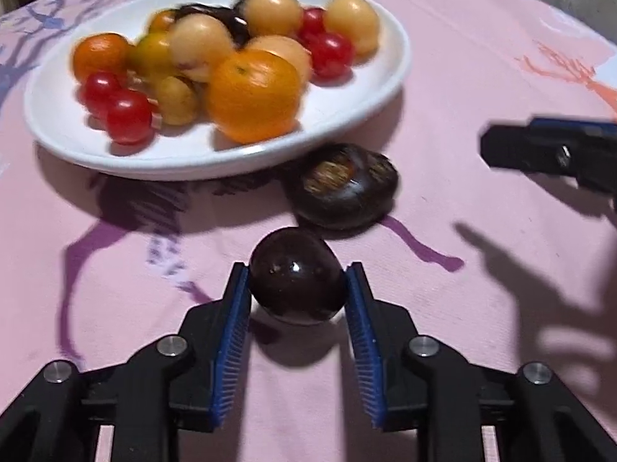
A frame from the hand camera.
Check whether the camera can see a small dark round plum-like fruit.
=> Yes
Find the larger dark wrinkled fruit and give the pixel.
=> (x=341, y=185)
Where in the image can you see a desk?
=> (x=488, y=71)
